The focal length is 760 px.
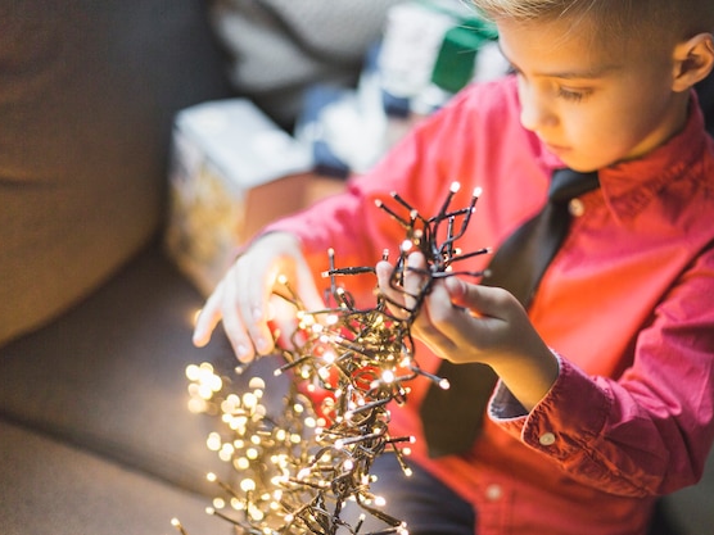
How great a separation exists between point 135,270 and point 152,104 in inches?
10.1

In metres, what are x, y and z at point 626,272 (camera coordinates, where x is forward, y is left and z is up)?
(0.89, -0.31, -0.01)

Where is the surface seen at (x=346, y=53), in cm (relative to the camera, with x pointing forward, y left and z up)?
(133, 2, 37)

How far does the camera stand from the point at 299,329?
677mm

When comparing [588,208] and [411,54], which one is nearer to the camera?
[588,208]

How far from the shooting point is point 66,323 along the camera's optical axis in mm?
1060

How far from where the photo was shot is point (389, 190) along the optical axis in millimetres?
1024

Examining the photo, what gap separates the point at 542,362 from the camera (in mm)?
682

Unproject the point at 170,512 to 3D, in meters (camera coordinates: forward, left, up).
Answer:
(0.90, 0.22, -0.29)

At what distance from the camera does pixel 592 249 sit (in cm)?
90

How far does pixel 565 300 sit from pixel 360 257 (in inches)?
10.9

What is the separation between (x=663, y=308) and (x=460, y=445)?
30cm

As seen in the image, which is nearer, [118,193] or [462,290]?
[462,290]

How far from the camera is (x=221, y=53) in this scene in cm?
128

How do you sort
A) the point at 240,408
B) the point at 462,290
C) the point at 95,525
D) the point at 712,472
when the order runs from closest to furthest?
the point at 462,290
the point at 240,408
the point at 95,525
the point at 712,472

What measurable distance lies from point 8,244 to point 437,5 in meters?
0.77

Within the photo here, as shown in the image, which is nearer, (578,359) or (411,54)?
(578,359)

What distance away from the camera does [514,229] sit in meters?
0.93

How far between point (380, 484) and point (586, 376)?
1.11ft

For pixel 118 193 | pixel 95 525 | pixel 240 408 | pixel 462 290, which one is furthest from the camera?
pixel 118 193

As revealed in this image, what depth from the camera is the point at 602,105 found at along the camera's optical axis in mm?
763

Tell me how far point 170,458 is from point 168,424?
48 millimetres

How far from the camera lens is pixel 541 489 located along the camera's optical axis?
37.7 inches
